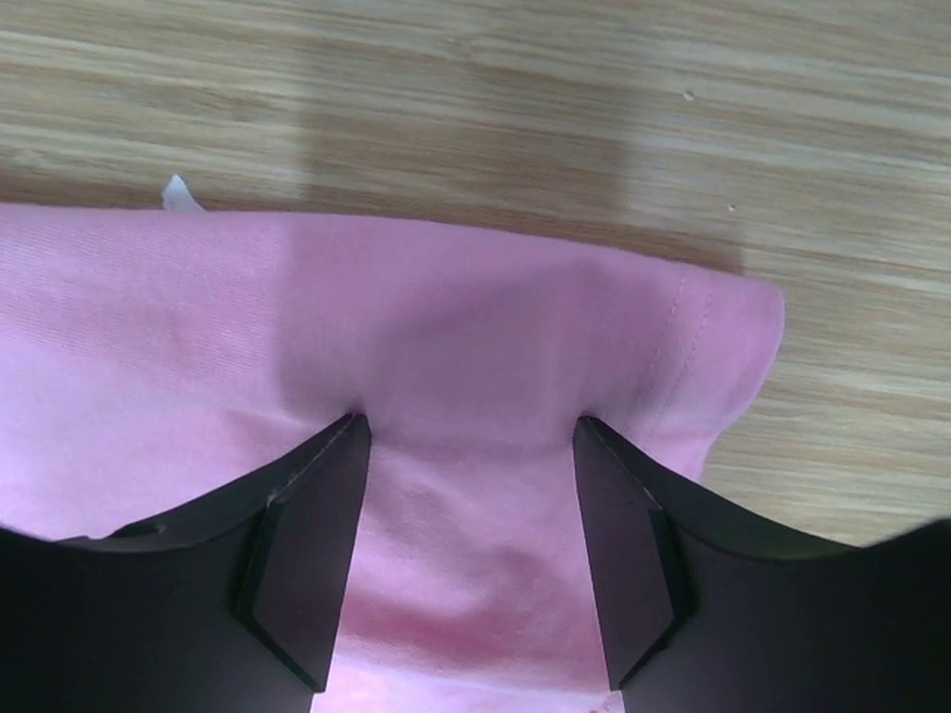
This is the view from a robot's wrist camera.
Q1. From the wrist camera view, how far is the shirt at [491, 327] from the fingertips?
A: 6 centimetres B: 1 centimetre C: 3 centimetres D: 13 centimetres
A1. C: 3 centimetres

